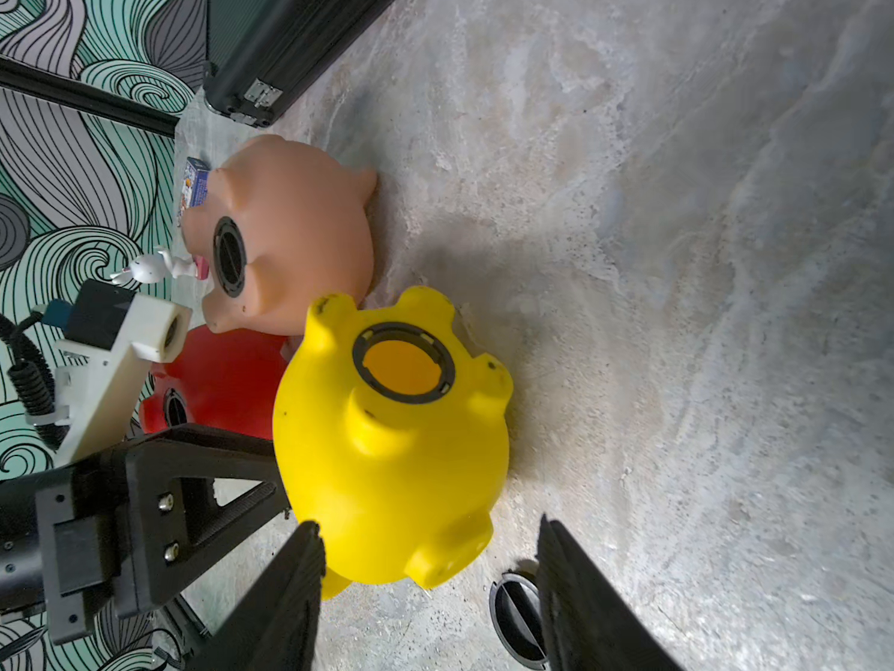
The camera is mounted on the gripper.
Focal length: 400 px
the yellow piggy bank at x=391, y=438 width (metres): 0.093
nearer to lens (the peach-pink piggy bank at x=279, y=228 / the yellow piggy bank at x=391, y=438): yellow piggy bank
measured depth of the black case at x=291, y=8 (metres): 0.284
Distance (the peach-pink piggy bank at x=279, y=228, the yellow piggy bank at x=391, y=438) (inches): 5.2
